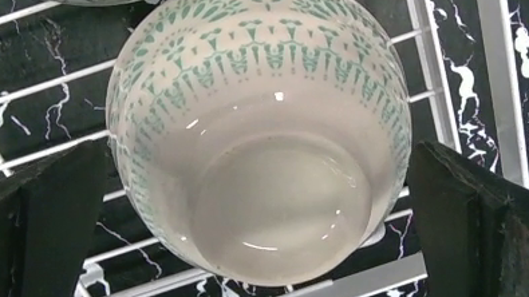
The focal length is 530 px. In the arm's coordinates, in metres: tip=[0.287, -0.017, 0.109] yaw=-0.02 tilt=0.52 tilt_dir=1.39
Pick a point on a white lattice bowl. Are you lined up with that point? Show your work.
White lattice bowl: pixel (260, 114)
Going straight down, the gripper lands at: (257, 150)
Offset right in the picture ≈ 0.001 m
Offset up in the picture ≈ 0.013 m
Picture right, in the arm's axes = (cos(yaw), sin(yaw)) = (cos(-0.02), sin(-0.02)) = (1.000, -0.020)
Picture up, in the arm's axes = (-sin(yaw), cos(yaw)) = (0.020, 1.000)
Move = offset right × picture right + offset up × picture up = 0.001 × (1.000, -0.020) + 0.013 × (0.020, 1.000) = (0.001, 0.013) m
New position = tip + move = (0.287, -0.017) + (0.001, 0.013) = (0.288, -0.004) m
Length of the move = √(0.001² + 0.013²) = 0.013 m
Lined up (within 0.02 m)? 0.013 < 0.02, so yes
